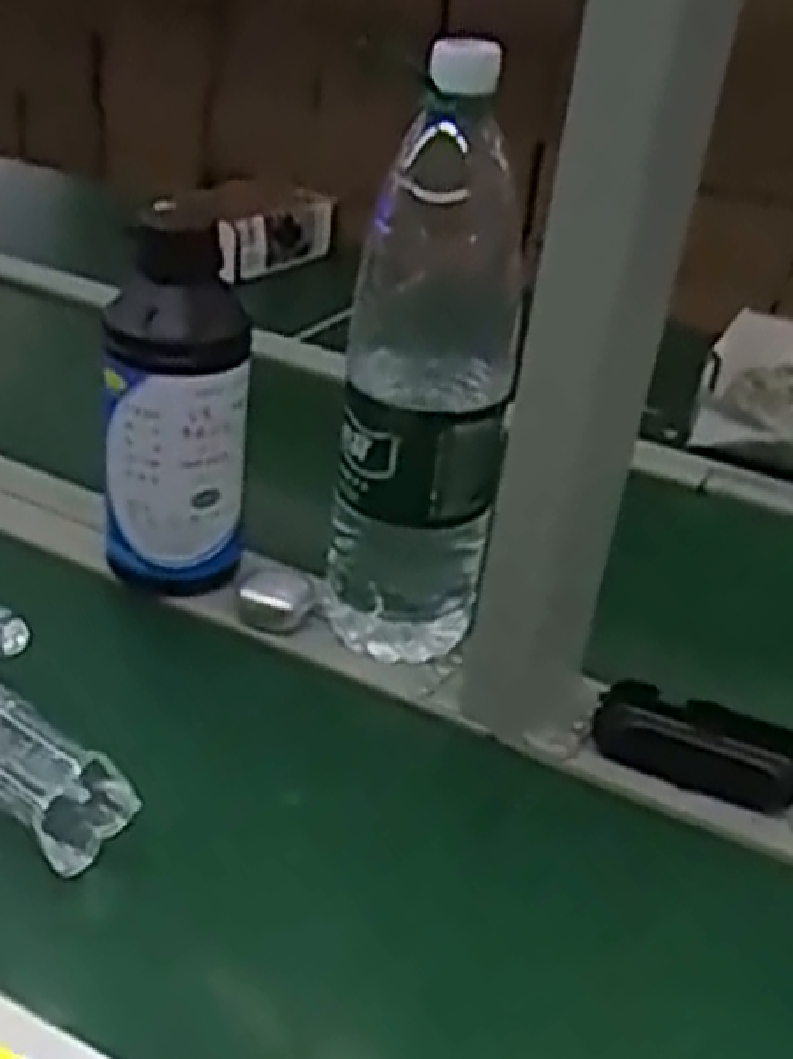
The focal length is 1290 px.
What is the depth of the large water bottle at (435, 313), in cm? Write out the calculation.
Edges: (468, 38), (398, 662)
True size ≈ 33.7 cm
Size in the image = √((468 - 398)² + (662 - 38)²) = 628 px
Distance = focal length · true size / size in the image = 1290 · 33.7 / 628 = 69.2 cm
